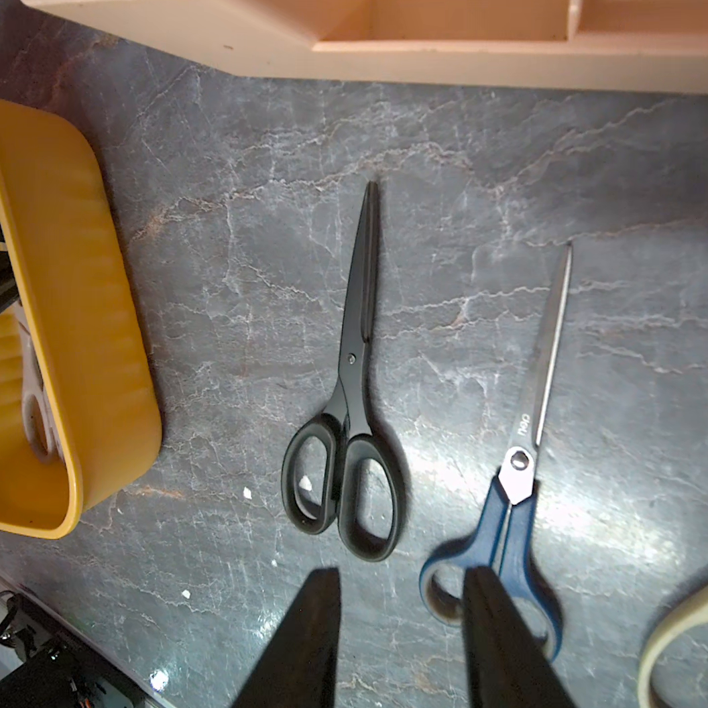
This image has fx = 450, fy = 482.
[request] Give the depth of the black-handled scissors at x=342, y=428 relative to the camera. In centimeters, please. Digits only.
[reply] 22.8
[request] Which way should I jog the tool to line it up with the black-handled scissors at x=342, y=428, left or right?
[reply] left
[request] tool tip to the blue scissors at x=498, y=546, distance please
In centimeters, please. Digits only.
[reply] 12.1
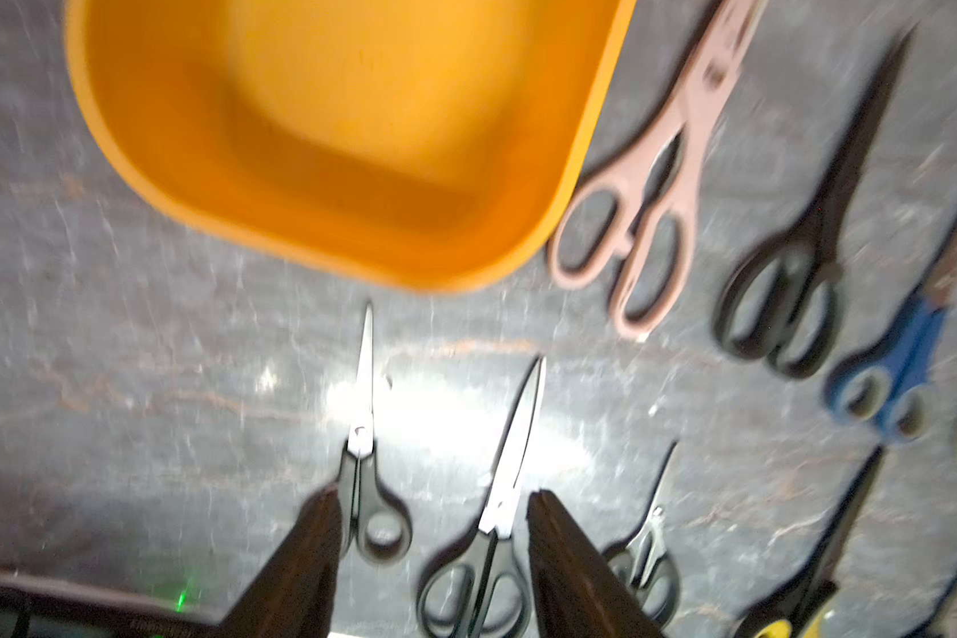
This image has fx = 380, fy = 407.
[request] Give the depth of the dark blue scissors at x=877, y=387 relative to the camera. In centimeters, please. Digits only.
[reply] 22.1
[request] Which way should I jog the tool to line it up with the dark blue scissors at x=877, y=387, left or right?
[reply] right
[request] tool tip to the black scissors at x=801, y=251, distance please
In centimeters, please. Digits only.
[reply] 22.9
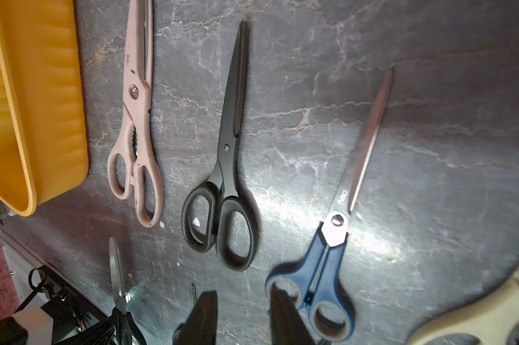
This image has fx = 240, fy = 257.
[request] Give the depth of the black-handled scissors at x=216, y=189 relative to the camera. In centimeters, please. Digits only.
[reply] 19.3
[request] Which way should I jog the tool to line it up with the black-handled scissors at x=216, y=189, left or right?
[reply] left
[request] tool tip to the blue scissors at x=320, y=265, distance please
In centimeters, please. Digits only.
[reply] 9.3
